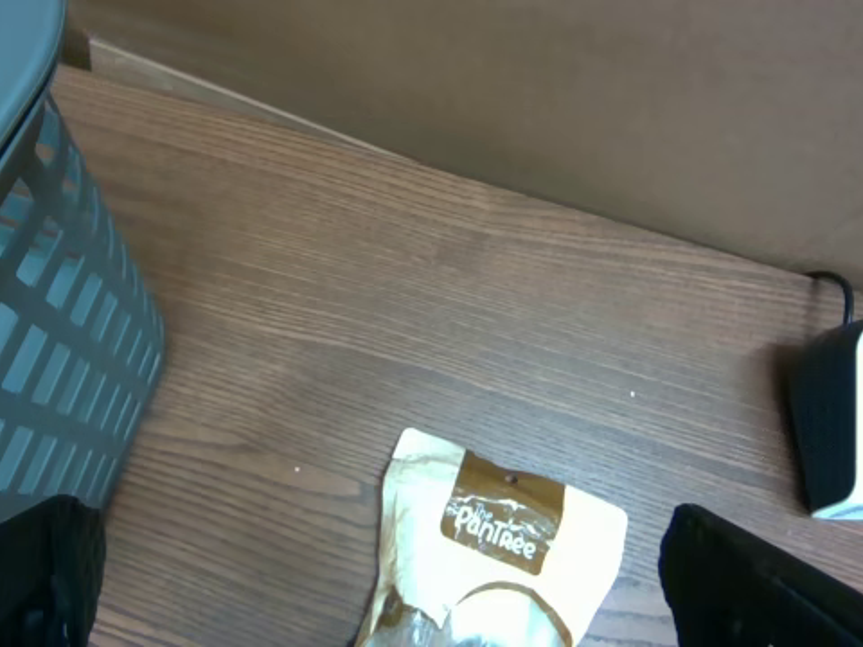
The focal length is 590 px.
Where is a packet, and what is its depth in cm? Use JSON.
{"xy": [500, 541], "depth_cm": 36.0}
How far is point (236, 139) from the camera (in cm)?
48.6
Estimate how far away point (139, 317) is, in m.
0.325
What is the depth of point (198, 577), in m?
0.367
